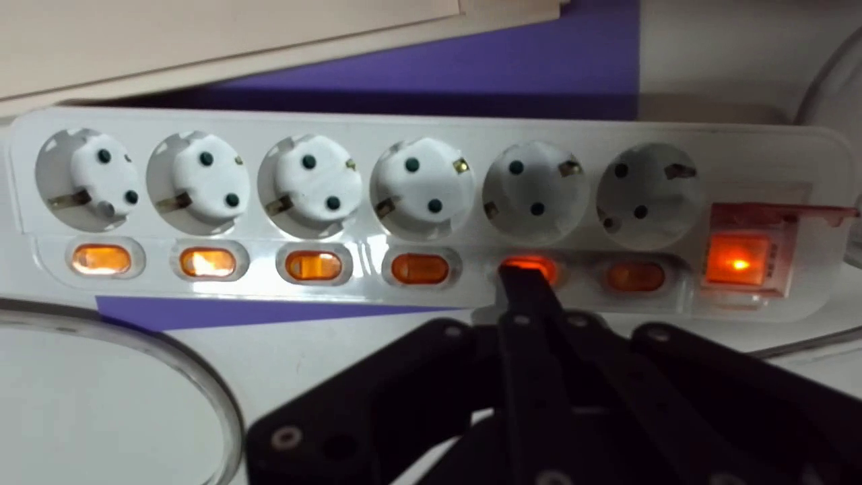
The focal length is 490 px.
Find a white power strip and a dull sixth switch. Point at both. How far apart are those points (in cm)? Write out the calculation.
White power strip: pixel (367, 243), depth ≈ 19.1 cm
Dull sixth switch: pixel (635, 276), depth ≈ 19.2 cm
Difference across the image ≈ 10.5 cm
Depth difference = 19.2 − 19.1 = 0.1 cm
Total distance = √(difference across the image² + depth difference²) = √(10.5² + 0.1²) = 10.5 cm
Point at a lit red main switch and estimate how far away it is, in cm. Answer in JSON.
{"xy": [738, 259], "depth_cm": 19.2}
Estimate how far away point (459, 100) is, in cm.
21.4
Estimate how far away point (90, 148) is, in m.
0.199
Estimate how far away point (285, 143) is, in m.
0.185
